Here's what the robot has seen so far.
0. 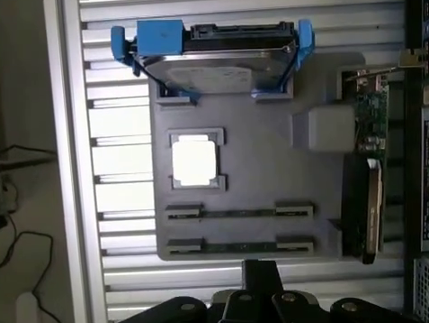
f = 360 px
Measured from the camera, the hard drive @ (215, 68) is 24.2 cm away.
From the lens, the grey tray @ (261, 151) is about 35.8 cm away.
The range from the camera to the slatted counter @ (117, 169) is 37.9 cm.
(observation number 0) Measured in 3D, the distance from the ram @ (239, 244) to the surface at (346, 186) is 12.3 cm.
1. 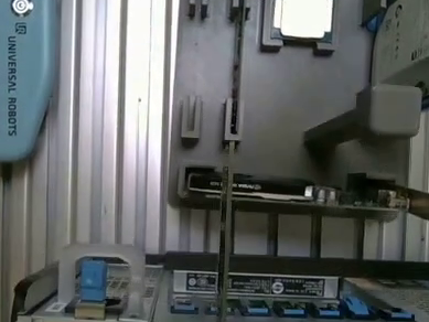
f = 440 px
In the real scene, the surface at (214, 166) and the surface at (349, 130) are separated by 12.6 cm, point to point.
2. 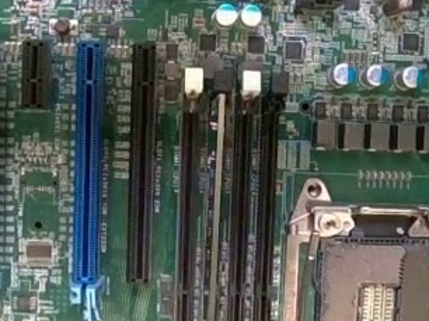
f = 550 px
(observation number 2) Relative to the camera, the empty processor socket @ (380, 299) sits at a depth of 22.4 cm.
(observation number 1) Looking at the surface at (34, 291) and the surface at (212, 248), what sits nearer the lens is the surface at (34, 291).
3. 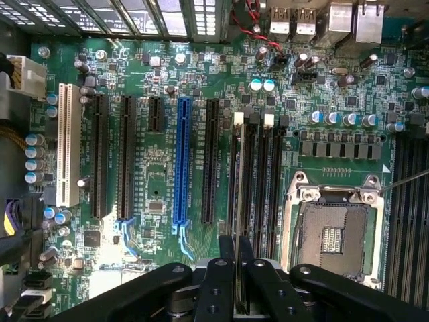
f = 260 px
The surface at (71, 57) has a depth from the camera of 19.2 cm.
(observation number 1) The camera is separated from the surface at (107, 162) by 38.5 cm.
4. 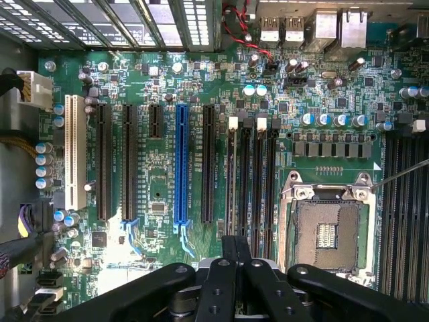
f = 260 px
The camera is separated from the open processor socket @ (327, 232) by 20.8 cm.
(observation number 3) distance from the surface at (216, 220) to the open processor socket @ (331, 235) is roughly 8.8 cm
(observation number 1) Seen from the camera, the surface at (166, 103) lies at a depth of 39.4 cm.
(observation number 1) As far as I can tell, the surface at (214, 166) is 38.1 cm from the camera.
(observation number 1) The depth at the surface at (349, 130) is 29.6 cm.
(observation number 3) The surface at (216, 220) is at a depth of 19.9 cm.
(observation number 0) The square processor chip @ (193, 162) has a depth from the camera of 35.0 cm.
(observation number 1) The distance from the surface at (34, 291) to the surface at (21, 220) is 17.2 cm.
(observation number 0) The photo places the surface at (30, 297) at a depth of 130.3 cm.
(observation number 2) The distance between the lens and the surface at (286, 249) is 21.9 cm.
